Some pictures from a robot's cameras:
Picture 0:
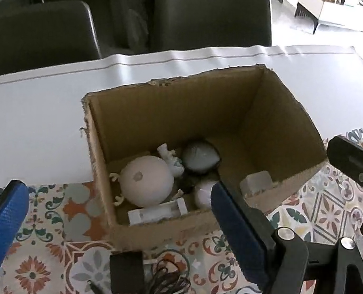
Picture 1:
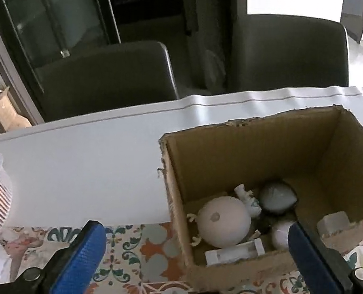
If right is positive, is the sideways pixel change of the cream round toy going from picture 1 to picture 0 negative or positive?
Negative.

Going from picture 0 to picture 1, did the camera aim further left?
Yes.

